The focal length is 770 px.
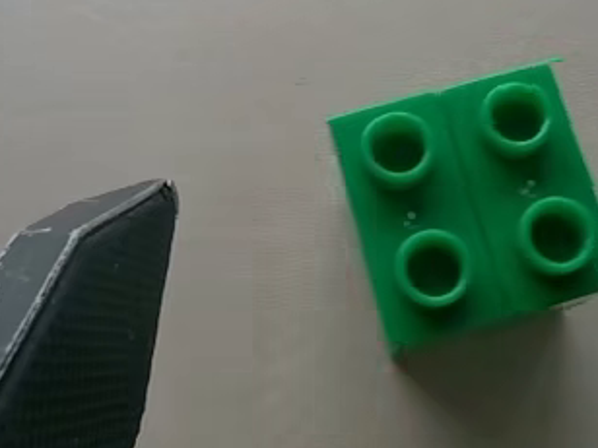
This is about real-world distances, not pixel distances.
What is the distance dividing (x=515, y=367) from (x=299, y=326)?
0.037 meters

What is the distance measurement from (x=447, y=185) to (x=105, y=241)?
0.158 feet

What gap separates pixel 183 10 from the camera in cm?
15.8

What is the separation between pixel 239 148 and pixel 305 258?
0.026 meters

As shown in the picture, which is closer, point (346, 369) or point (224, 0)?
point (346, 369)

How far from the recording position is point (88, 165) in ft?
0.493

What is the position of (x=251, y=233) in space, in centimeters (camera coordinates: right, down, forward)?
(-0.8, 0.2, 14.0)

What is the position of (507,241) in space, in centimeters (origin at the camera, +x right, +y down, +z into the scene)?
(2.8, 0.2, 10.2)

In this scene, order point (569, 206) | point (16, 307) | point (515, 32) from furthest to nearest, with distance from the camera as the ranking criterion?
point (515, 32)
point (569, 206)
point (16, 307)

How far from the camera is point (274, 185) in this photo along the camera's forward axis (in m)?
0.143

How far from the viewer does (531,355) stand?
0.127 metres

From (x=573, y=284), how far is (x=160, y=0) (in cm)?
10.4

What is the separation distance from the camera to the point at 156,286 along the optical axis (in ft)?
0.317

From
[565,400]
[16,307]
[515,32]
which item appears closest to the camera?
[16,307]

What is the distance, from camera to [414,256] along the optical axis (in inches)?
4.02

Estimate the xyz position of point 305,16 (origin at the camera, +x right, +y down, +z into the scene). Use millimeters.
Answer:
(1, -42, 153)

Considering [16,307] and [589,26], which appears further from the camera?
[589,26]

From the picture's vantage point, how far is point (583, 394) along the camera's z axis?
0.406ft

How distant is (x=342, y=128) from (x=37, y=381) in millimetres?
57

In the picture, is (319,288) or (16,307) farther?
(319,288)

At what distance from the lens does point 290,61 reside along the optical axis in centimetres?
15.1

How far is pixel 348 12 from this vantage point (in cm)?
15.2

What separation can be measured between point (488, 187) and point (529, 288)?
1.5 cm
